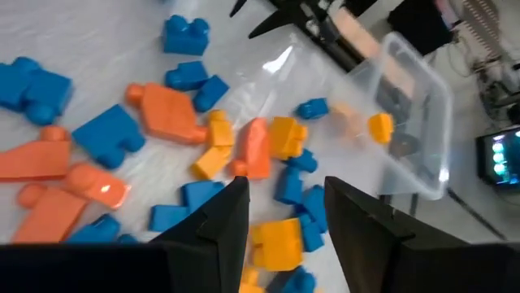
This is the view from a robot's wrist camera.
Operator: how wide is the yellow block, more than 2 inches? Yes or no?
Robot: Yes.
